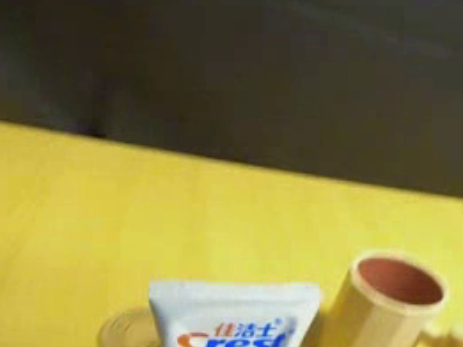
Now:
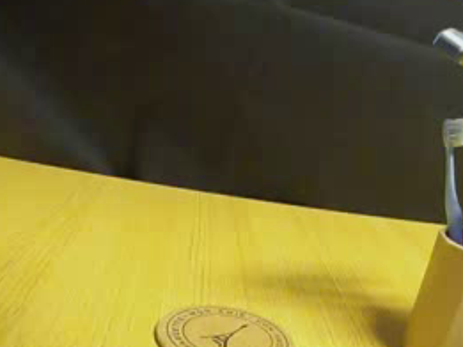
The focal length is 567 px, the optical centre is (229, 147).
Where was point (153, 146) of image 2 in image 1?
[116, 114]
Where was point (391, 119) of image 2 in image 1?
[351, 94]
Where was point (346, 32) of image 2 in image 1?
[307, 16]
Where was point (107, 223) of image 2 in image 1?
[67, 203]
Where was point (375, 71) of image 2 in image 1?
[334, 54]
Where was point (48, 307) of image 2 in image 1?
[9, 308]
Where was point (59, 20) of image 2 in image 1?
out of view
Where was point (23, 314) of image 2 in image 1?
out of view
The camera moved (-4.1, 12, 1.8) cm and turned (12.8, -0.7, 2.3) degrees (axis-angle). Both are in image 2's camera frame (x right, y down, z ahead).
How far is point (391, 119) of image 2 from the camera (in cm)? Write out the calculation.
Match in image 1: (351, 94)
Lens distortion: too large to triangulate
Depth ~ 67.4 cm
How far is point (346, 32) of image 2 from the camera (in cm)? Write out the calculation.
Match in image 1: (307, 16)
Lens distortion: too large to triangulate
Depth ~ 63.2 cm
